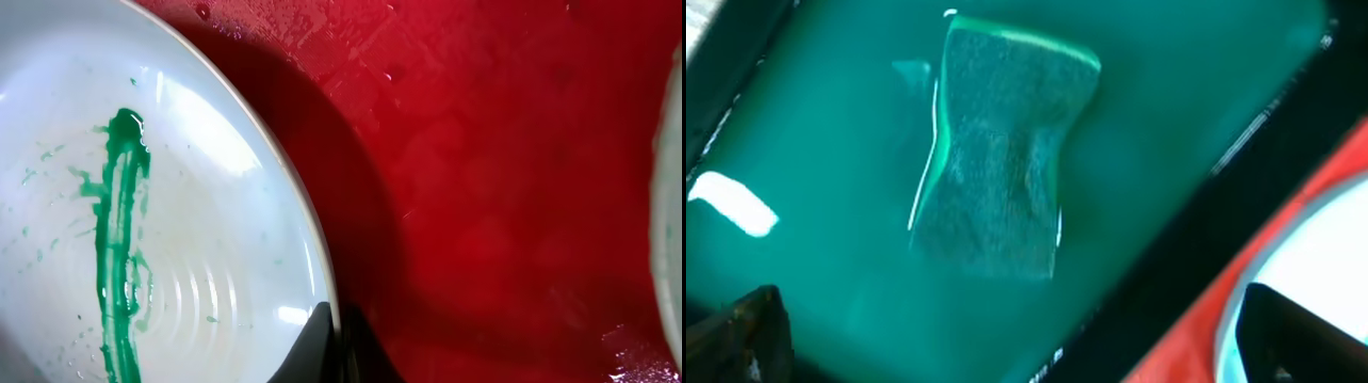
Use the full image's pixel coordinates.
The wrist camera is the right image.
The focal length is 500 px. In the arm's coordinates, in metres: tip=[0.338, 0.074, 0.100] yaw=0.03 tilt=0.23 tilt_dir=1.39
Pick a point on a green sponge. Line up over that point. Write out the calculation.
Green sponge: at (1002, 148)
Going straight down, the gripper lands at: (1001, 175)
Error right in the image ≈ 0.000 m
Error up in the image ≈ 0.010 m
Image right, in the arm's axes = (cos(yaw), sin(yaw)) = (cos(0.03), sin(0.03)) = (1.000, 0.030)
Image up, in the arm's axes = (-sin(yaw), cos(yaw)) = (-0.030, 1.000)
Move = error right * image right + error up * image up = 0.000 * (1.000, 0.030) + 0.010 * (-0.030, 1.000) = (0.000, 0.010) m
Target = tip + move = (0.338, 0.074) + (0.000, 0.010) = (0.338, 0.084) m
Distance to move = sqrt(0.000^2 + 0.010^2) = 0.010 m
Lined up already (within 0.02 m)? 0.010 < 0.02, so yes
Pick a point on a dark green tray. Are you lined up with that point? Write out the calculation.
Dark green tray: at (832, 59)
Going straight down, the gripper lands at: (1001, 175)
Error right in the image ≈ -0.064 m
Error up in the image ≈ 0.039 m
Image right, in the arm's axes = (cos(yaw), sin(yaw)) = (cos(0.03), sin(0.03)) = (1.000, 0.030)
Image up, in the arm's axes = (-sin(yaw), cos(yaw)) = (-0.030, 1.000)
Move = error right * image right + error up * image up = -0.064 * (1.000, 0.030) + 0.039 * (-0.030, 1.000) = (-0.065, 0.037) m
Target = tip + move = (0.338, 0.074) + (-0.065, 0.037) = (0.273, 0.111) m
Distance to move = sqrt((-0.065)^2 + 0.037^2) = 0.075 m
Lined up (within 0.02 m)? 0.075 >= 0.02, so no
